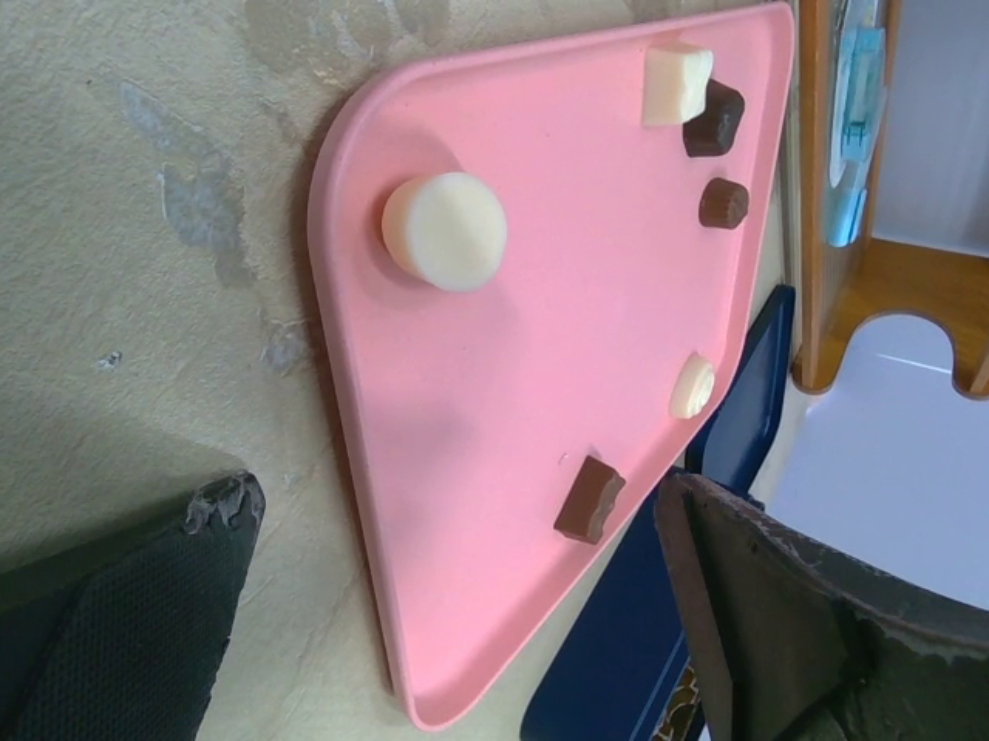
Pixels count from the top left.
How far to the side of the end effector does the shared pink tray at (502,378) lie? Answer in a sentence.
Measured left/right from the fingertips, the shared pink tray sits 7 mm right.
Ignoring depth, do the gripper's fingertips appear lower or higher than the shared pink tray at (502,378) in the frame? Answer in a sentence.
The gripper's fingertips are lower in the frame.
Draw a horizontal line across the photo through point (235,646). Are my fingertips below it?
No.
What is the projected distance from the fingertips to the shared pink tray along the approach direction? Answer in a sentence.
To be level with the shared pink tray, the gripper must still advance 67 mm.
